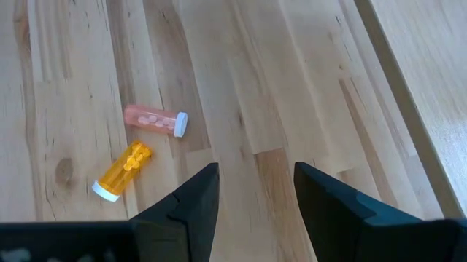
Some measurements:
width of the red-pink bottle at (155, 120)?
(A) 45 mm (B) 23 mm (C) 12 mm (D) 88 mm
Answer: (B) 23 mm
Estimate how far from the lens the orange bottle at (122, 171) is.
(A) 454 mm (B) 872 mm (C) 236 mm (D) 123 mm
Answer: (C) 236 mm
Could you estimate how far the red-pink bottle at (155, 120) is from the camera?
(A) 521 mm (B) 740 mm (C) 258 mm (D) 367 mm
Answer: (C) 258 mm
